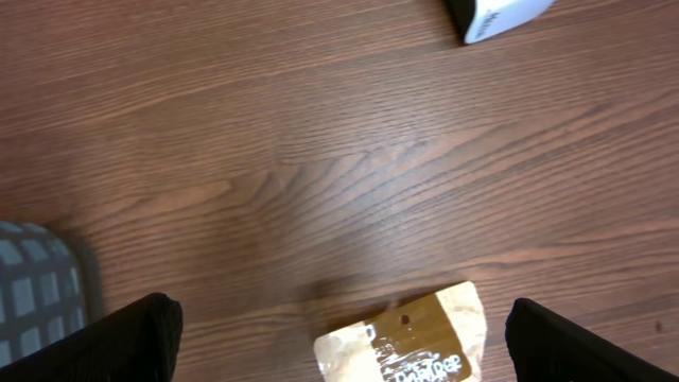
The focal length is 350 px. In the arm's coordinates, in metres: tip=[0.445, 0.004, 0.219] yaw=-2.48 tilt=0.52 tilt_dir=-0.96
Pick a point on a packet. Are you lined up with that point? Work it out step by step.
Packet: pixel (416, 344)
Where the gripper would land: (332, 243)
Offset right in the image ≈ 0.068 m
Offset up in the image ≈ -0.074 m
Image right, in the arm's axes = (cos(yaw), sin(yaw)) = (cos(-2.48), sin(-2.48)) = (-0.789, -0.614)
Image up, in the arm's axes = (-sin(yaw), cos(yaw)) = (0.614, -0.789)
Move = offset right · image right + offset up · image up = 0.068 · (-0.789, -0.614) + (-0.074) · (0.614, -0.789) = (-0.099, 0.017) m
Target = tip + move = (0.445, 0.004) + (-0.099, 0.017) = (0.346, 0.021) m
Length of the move = √((-0.099)² + 0.017²) = 0.100 m
Lined up (within 0.02 m)? 0.100 ≥ 0.02, so no
